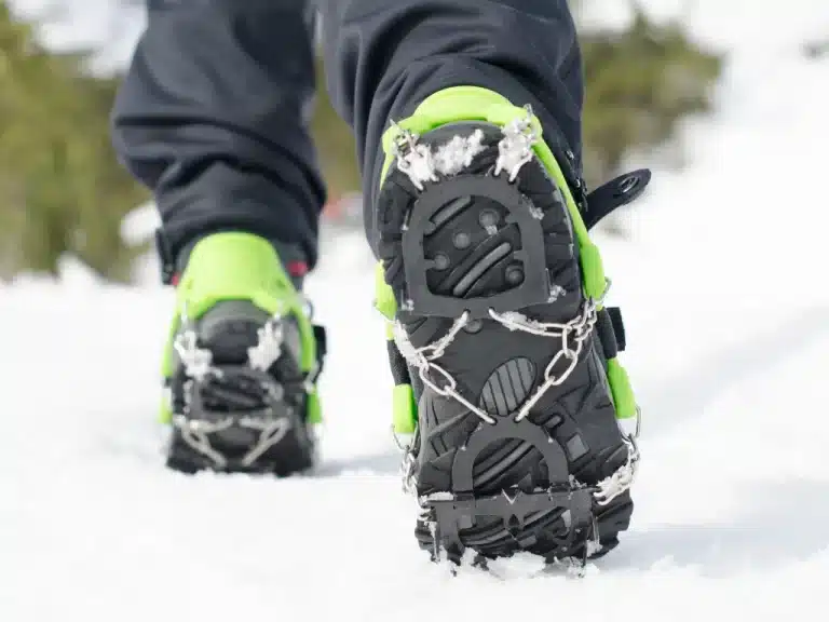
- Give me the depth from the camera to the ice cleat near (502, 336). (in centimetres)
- It's about 81.6 centimetres away.
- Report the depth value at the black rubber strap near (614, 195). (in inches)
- The camera is 34.7 inches from the black rubber strap near (614, 195).
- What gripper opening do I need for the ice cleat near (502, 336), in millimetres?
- About 117 millimetres, judging by the image.
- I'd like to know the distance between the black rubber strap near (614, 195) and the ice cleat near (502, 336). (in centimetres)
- Close to 11.9 centimetres.
